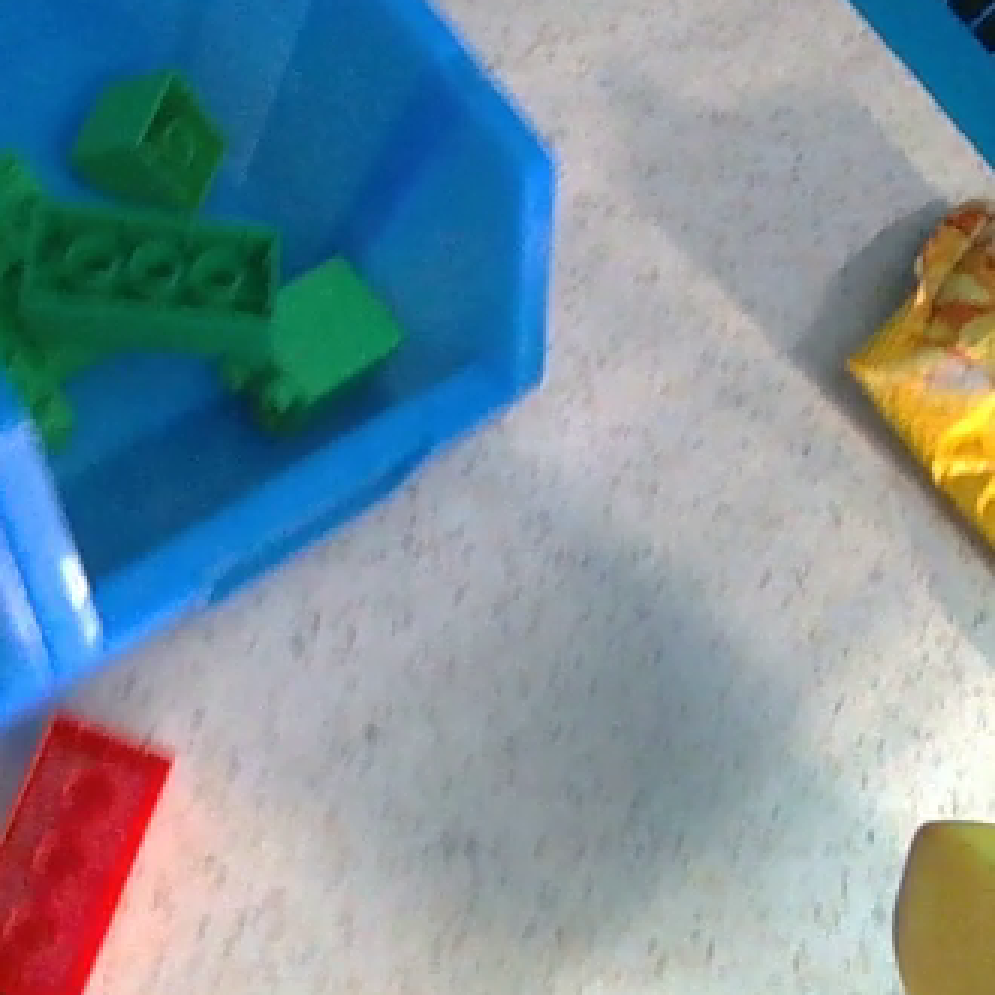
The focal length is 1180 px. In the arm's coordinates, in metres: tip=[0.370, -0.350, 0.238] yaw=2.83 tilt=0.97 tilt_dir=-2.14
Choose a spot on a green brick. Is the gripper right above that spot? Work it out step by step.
Green brick: pixel (146, 152)
Going straight down, the gripper lands at: (100, 972)
Error right in the image ≈ -0.014 m (measured in the arm's xy plane; from this camera angle, the point appears right of the landing spot)
Error up in the image ≈ 0.217 m
Image right, in the arm's axes = (cos(yaw), sin(yaw)) = (cos(2.83), sin(2.83)) = (-0.952, 0.307)
Image up, in the arm's axes = (-sin(yaw), cos(yaw)) = (-0.307, -0.952)
Move = error right × image right + error up × image up = -0.014 × (-0.952, 0.307) + 0.217 × (-0.307, -0.952) = (-0.053, -0.211) m
Target = tip + move = (0.370, -0.350) + (-0.053, -0.211) = (0.317, -0.561) m
Distance to move = √((-0.053)² + (-0.211)²) = 0.218 m
Lined up (within 0.02 m)? 0.218 ≥ 0.02, so no
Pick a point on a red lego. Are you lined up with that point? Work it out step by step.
Red lego: pixel (67, 848)
Going straight down, the gripper lands at: (100, 972)
Error right in the image ≈ -0.010 m
Error up in the image ≈ 0.026 m
Image right, in the arm's axes = (cos(yaw), sin(yaw)) = (cos(2.83), sin(2.83)) = (-0.952, 0.307)
Image up, in the arm's axes = (-sin(yaw), cos(yaw)) = (-0.307, -0.952)
Move = error right × image right + error up × image up = -0.010 × (-0.952, 0.307) + 0.026 × (-0.307, -0.952) = (0.002, -0.028) m
Target = tip + move = (0.370, -0.350) + (0.002, -0.028) = (0.372, -0.378) m
Distance to move = √(0.002² + (-0.028)²) = 0.028 m
Lined up (within 0.02 m)? 0.028 ≥ 0.02, so no
